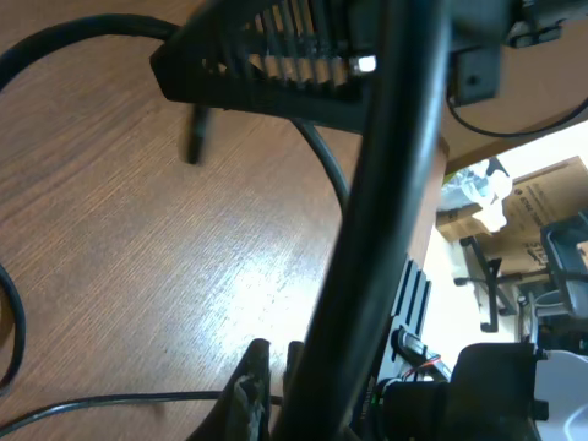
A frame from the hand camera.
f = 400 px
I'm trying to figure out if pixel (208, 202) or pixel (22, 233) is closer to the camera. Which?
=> pixel (22, 233)
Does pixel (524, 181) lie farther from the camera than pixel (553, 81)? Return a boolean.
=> true
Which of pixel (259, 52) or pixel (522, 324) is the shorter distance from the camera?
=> pixel (259, 52)
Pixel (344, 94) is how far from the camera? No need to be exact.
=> 119 mm
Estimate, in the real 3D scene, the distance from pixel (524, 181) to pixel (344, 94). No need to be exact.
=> 2862 mm
